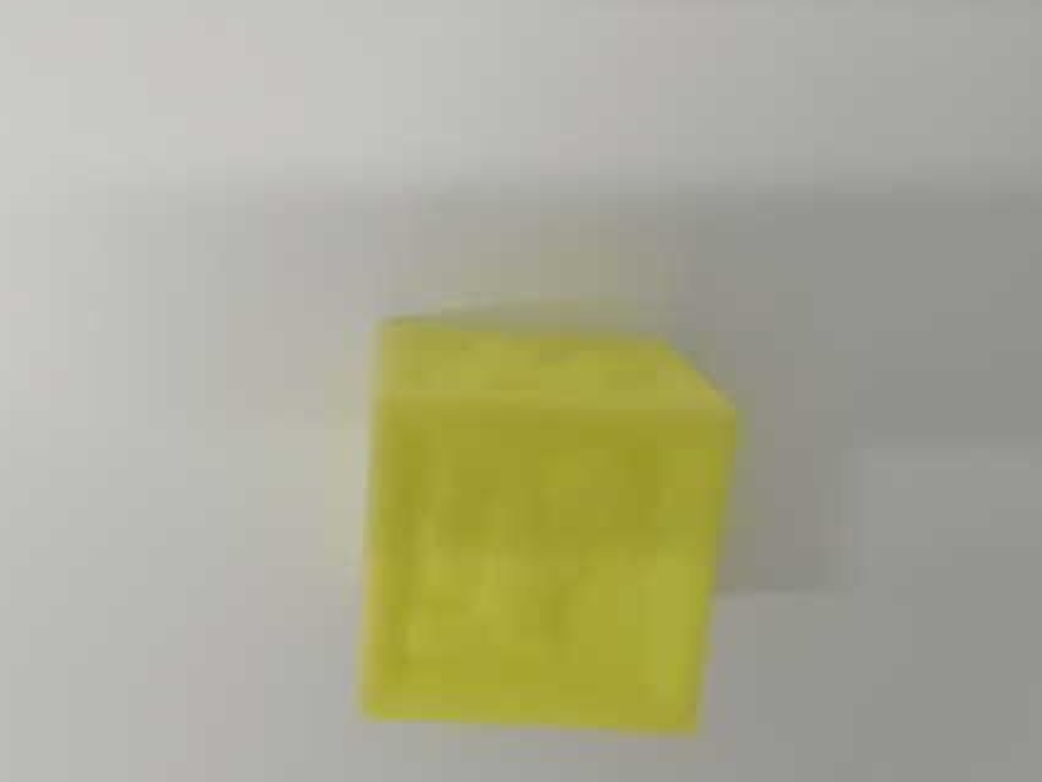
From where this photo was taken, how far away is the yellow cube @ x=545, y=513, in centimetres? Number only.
19.1
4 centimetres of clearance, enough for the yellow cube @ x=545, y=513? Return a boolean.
False
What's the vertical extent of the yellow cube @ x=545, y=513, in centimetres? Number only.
5.1
